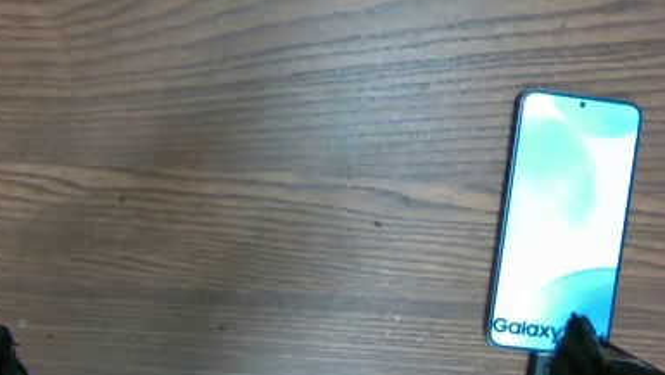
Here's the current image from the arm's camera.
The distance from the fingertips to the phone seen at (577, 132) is 0.30 metres.
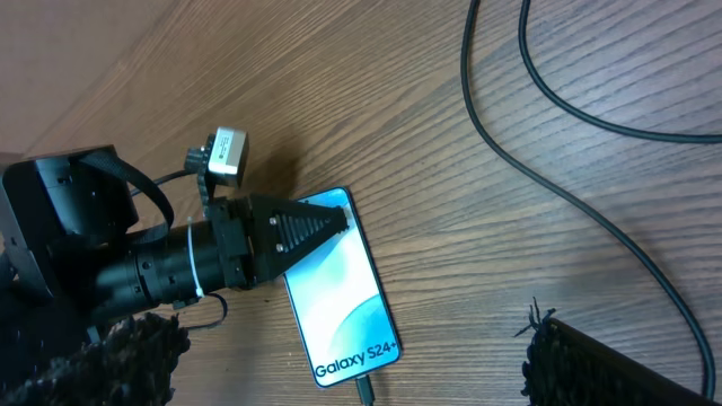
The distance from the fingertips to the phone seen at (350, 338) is 0.25 metres.
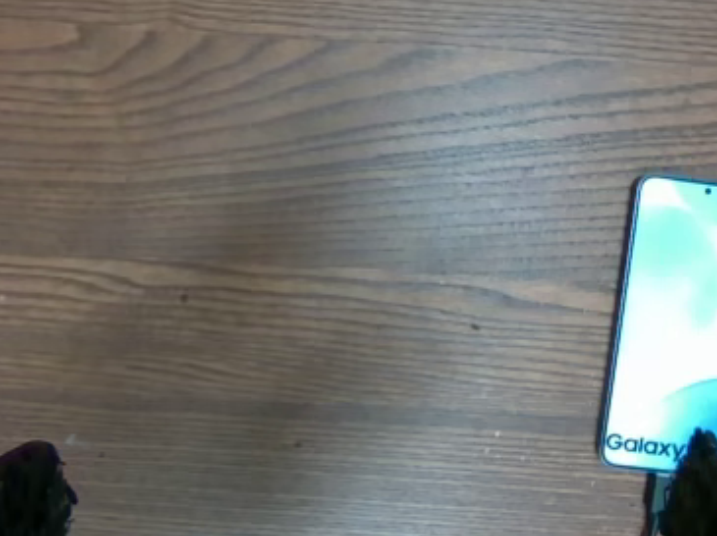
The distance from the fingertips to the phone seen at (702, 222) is 0.30 metres.
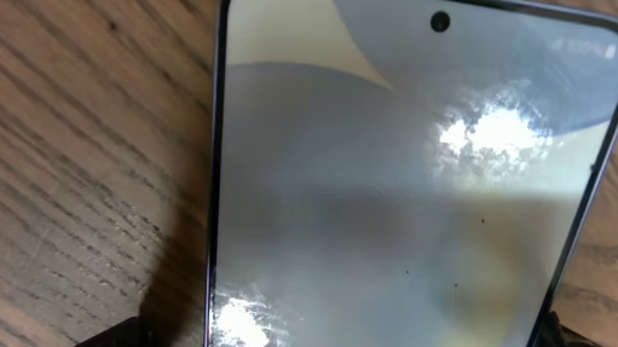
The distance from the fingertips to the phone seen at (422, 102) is 0.06 metres.
